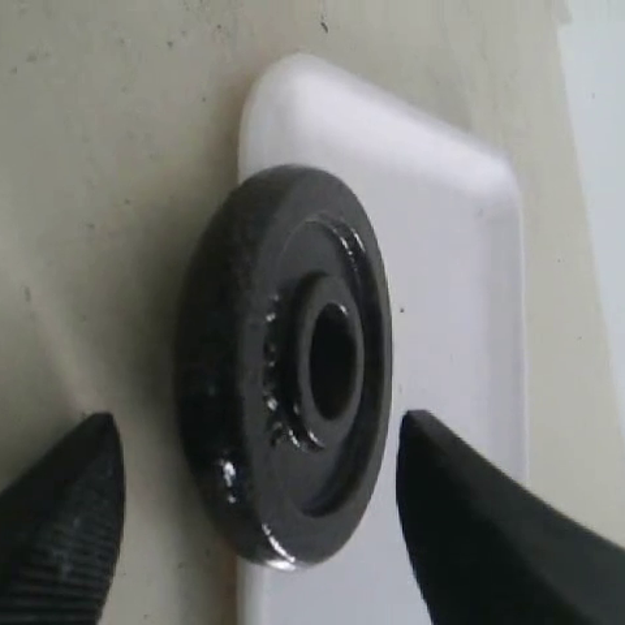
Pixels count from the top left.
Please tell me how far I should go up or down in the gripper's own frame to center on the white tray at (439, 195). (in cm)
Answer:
Up by 1.6 cm
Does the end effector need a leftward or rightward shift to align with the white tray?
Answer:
Right
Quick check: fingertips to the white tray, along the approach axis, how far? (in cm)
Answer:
15.2 cm
